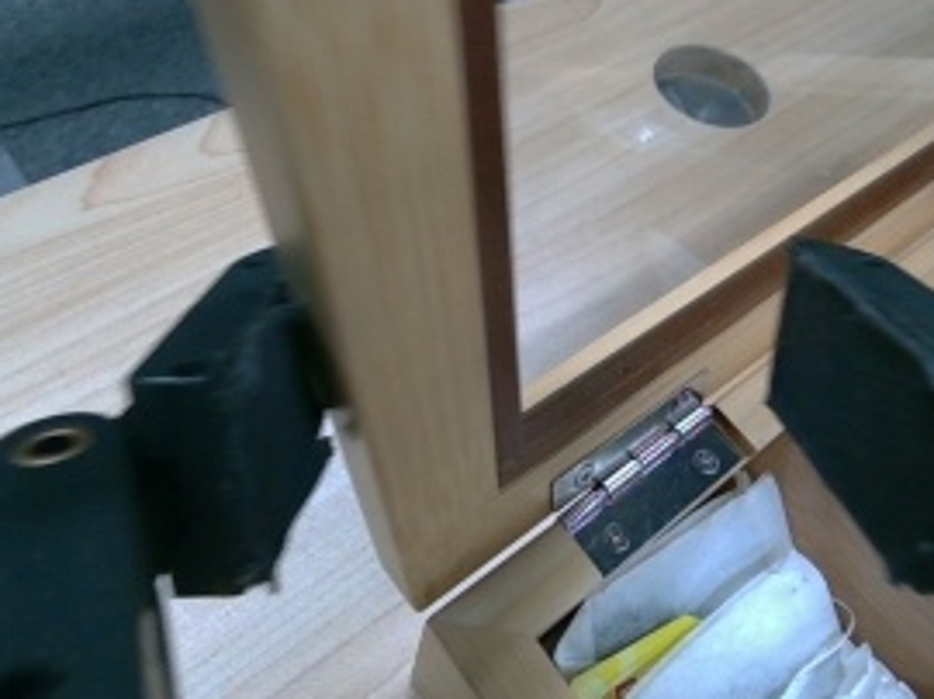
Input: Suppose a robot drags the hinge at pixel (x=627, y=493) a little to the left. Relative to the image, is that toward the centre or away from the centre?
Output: toward the centre
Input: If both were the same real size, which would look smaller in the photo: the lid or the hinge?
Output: the lid
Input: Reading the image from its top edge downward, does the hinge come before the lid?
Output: no
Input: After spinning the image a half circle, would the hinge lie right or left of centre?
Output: left
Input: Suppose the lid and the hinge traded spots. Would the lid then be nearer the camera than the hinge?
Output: yes
